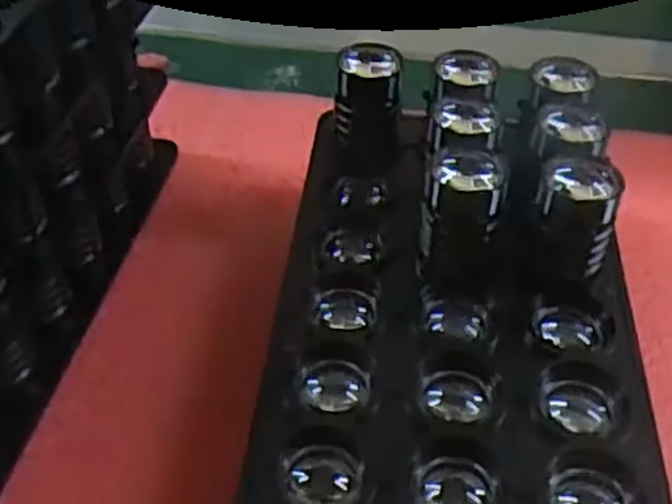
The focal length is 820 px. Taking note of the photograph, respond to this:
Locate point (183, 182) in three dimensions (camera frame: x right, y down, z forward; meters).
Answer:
(-0.061, -0.028, 0.329)

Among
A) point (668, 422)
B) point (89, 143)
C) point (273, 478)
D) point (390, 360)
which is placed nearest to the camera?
point (273, 478)

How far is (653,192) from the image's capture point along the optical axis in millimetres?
321

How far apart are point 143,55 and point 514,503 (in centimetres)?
30.0

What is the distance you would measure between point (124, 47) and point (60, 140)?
2.16 inches

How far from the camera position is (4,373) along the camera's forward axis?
238mm

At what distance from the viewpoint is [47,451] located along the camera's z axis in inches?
9.36

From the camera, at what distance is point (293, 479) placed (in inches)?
7.49

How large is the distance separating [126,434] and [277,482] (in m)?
0.074

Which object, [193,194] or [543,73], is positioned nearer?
[543,73]

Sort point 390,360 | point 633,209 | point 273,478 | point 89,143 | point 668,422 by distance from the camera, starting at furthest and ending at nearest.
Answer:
1. point 633,209
2. point 89,143
3. point 668,422
4. point 390,360
5. point 273,478

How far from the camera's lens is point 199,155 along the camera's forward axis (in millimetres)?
340

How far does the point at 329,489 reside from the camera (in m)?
0.192

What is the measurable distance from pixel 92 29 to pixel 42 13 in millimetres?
33

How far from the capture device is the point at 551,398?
0.693 ft

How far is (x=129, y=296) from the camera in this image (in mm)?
283

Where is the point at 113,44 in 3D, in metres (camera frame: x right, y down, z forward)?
(-0.076, -0.071, 0.283)

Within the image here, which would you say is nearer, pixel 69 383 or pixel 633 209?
pixel 69 383

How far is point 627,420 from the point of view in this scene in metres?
0.205

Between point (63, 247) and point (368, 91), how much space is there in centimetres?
11.1

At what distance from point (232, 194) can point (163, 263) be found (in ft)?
0.146

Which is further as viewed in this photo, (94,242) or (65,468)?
(94,242)

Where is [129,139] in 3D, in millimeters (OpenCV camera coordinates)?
(-77, -42, 307)
